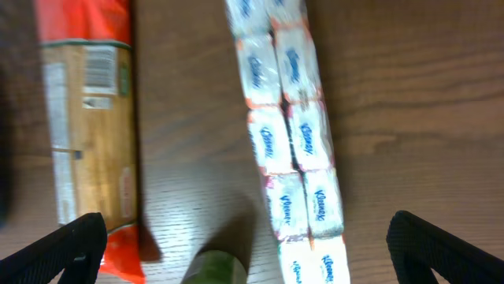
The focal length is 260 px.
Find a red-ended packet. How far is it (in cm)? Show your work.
Pixel: (84, 35)
Edges: (51, 143), (134, 138)
Apparent size = √((134 − 51)² + (143 − 138)²) = 83 px
Physical size ≈ 7.9 cm
Depth = focal length × physical size / apparent size = 260 × 7.9 / 83 = 24.7 cm
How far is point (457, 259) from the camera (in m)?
0.064
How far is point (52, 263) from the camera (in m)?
0.068
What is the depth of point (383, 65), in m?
0.252
